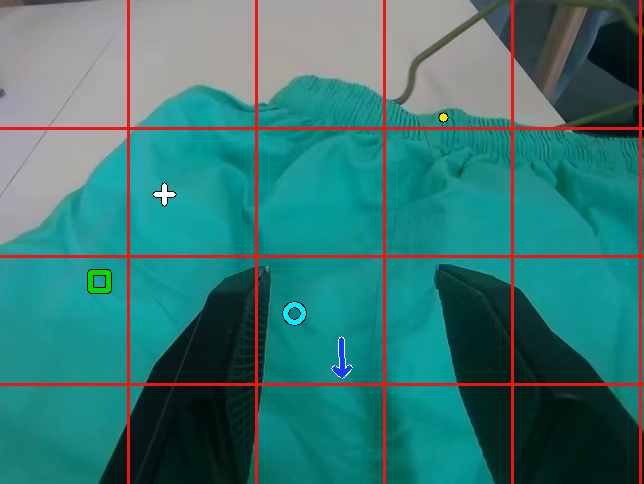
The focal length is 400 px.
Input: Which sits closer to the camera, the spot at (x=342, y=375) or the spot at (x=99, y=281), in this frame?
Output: the spot at (x=342, y=375)
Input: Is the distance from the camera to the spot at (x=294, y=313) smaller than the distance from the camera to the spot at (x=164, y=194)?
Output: yes
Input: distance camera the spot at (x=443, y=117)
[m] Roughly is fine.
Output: around 0.22 m
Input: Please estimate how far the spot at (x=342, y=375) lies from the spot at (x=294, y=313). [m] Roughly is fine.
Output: around 0.03 m
